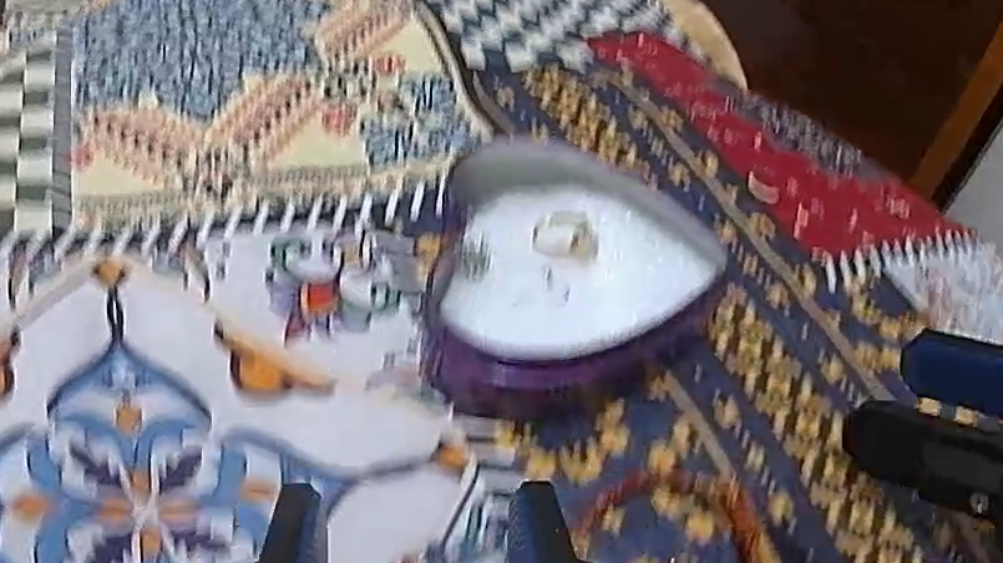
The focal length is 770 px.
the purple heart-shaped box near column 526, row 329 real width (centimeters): 8.8
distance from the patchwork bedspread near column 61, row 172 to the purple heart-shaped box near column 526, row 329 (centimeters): 18.3
